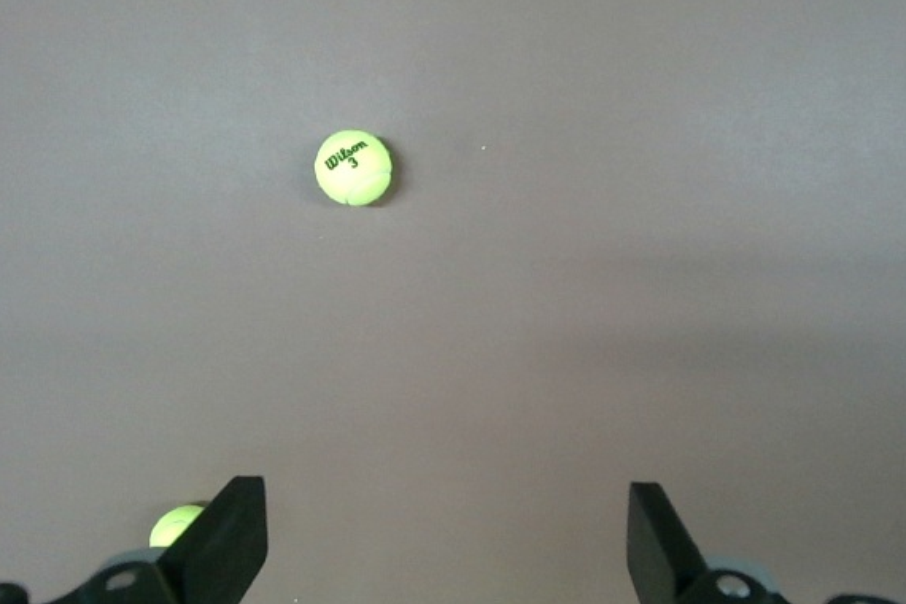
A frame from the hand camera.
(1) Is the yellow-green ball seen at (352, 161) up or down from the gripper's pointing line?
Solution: up
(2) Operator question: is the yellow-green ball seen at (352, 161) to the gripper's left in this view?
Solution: yes
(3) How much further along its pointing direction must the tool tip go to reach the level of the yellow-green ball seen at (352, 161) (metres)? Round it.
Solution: 0.40 m
